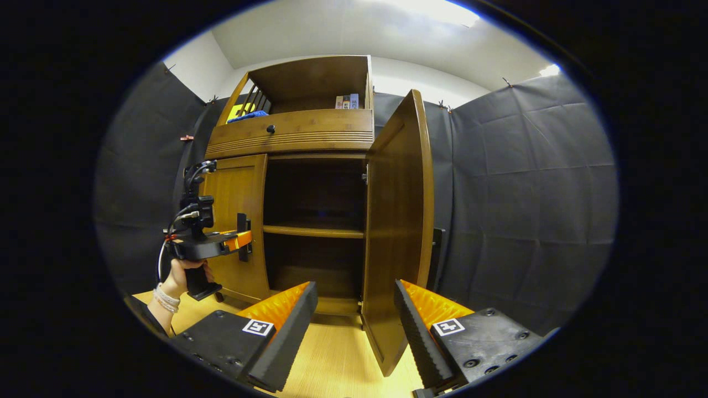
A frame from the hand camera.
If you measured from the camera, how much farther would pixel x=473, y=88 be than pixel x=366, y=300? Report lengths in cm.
About 80.8 centimeters further away.
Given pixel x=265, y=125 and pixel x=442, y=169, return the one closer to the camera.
Pixel x=265, y=125, it seems.
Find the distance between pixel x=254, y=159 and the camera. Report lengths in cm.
That's 42.8 centimeters.
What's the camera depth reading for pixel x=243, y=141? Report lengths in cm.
I'd estimate 43.4 centimeters.
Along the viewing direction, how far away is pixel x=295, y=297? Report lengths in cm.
Around 11.0 centimeters.
